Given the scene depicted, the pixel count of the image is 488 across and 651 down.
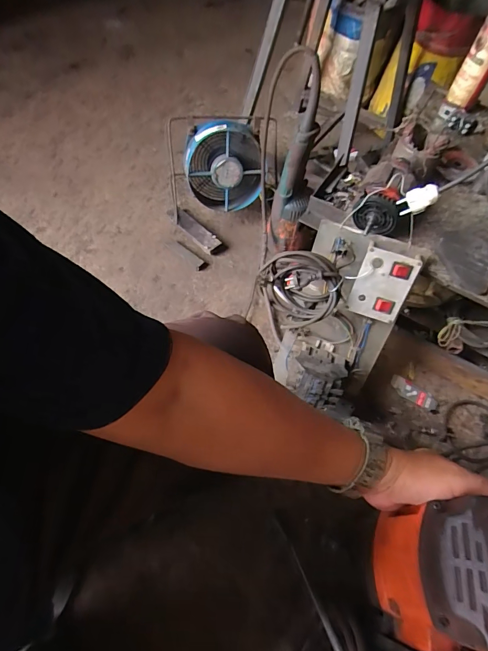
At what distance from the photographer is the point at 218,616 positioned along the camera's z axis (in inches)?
25.28

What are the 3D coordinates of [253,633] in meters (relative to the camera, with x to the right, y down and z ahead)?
(0.015, 0.511, 0.630)

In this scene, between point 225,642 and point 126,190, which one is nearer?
point 225,642

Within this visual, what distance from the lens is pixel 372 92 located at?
1.267 m

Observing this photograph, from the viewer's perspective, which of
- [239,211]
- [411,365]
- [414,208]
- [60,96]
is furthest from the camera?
[60,96]

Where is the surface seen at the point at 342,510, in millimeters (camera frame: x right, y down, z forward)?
(193, 361, 743)

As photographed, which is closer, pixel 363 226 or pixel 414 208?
pixel 414 208

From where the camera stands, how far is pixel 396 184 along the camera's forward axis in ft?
2.059

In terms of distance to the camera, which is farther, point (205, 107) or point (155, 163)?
point (205, 107)

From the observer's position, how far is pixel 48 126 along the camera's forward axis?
1.173 m

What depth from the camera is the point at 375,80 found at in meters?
1.233

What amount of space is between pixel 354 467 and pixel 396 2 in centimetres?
120.0

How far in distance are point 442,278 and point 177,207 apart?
711 millimetres

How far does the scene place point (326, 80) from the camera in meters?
1.212

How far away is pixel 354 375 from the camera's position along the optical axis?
76.9 centimetres

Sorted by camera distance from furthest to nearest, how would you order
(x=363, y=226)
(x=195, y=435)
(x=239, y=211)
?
1. (x=239, y=211)
2. (x=363, y=226)
3. (x=195, y=435)

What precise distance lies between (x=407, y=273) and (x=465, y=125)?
45.1 centimetres

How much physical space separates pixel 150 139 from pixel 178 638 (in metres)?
1.362

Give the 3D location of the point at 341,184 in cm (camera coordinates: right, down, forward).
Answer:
(19.8, -28.6, 77.9)

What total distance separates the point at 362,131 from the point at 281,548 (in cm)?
124.4

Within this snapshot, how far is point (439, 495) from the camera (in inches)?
13.98

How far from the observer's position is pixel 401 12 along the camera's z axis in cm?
101.8

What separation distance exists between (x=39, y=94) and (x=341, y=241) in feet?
3.903
